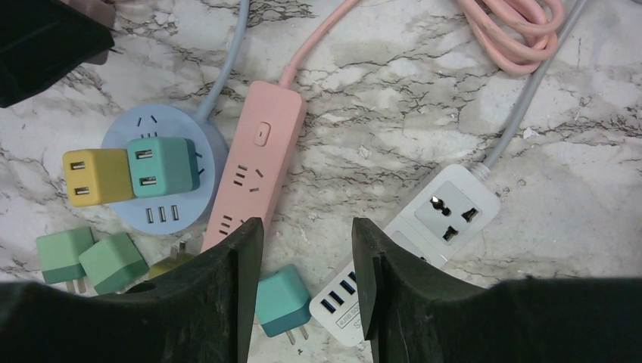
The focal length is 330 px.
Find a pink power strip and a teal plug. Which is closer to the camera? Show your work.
Pink power strip: at (275, 109), depth ≈ 24.7 cm
Teal plug: at (163, 166), depth ≈ 21.7 cm
Comparison: 21.7 < 24.7
Closer to the camera: teal plug
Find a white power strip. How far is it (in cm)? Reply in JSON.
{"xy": [453, 207], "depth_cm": 22.8}
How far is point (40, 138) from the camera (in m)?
0.319
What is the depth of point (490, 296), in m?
0.039
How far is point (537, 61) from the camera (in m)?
0.228
